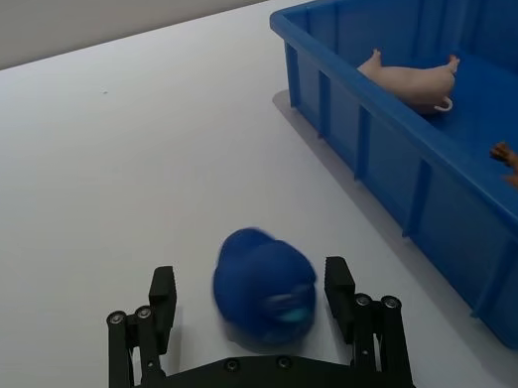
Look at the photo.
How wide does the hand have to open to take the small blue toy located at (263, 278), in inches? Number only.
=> 1.8
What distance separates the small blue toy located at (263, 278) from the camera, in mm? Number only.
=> 156
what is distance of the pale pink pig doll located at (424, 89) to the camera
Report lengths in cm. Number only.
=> 24.3
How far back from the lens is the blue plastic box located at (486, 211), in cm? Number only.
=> 12.5
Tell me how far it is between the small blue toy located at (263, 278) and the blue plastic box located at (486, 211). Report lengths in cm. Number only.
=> 8.2
